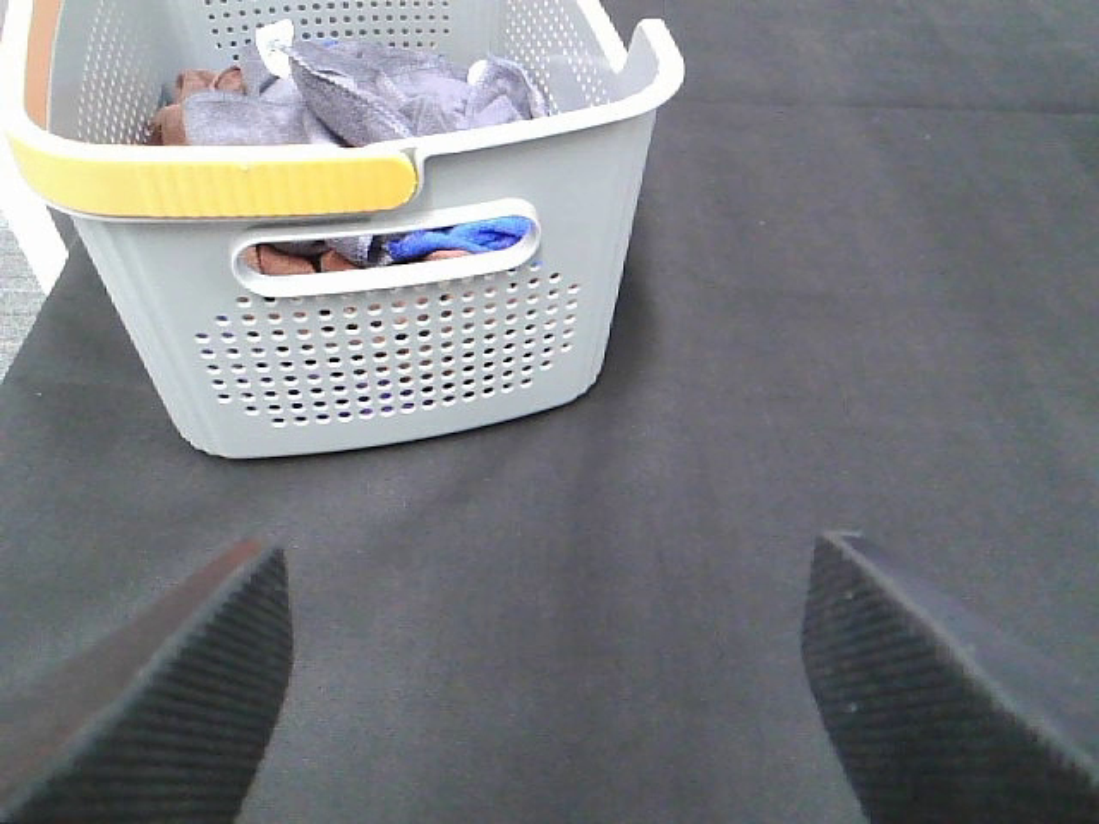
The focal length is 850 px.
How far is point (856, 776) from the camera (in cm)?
10.6
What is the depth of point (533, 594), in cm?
39.6
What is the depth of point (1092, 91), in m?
0.76
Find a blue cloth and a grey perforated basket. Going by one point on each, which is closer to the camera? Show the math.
Blue cloth: pixel (486, 236), depth ≈ 46.4 cm
Grey perforated basket: pixel (296, 364), depth ≈ 38.0 cm
Compare the depths: 38.0 < 46.4
Closer to the camera: grey perforated basket
